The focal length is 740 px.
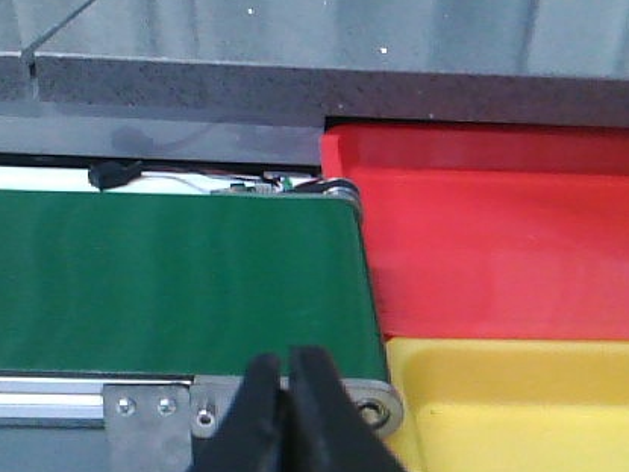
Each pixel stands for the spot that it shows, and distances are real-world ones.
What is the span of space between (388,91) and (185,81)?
0.151m

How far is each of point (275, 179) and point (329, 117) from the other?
65 millimetres

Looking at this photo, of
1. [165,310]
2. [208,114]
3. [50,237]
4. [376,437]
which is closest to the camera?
[376,437]

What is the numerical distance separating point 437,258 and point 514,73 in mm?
161

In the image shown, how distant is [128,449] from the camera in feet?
0.976

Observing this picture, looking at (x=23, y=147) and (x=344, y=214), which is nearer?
(x=344, y=214)

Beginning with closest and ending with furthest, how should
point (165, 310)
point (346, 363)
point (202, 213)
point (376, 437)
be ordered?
point (376, 437)
point (346, 363)
point (165, 310)
point (202, 213)

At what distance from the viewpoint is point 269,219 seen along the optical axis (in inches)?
15.45

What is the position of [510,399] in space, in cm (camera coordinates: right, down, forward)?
(9.6, 8.0, 37.6)

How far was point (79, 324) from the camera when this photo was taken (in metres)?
0.309

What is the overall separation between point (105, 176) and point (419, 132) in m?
0.241

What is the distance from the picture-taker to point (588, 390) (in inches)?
14.85

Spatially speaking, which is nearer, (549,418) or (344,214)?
(549,418)

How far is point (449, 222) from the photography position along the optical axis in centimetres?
52.7

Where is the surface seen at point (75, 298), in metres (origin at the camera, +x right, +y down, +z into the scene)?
(-0.105, 0.027, 0.324)

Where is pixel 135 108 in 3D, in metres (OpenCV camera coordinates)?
(-0.139, -0.099, 0.573)

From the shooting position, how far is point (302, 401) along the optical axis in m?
0.096

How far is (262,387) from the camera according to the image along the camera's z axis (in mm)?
100

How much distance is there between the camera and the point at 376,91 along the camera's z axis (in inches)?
21.72

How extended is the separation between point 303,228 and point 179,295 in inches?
3.25

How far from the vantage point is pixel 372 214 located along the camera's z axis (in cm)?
53.1

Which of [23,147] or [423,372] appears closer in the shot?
[423,372]

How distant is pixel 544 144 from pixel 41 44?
393 millimetres
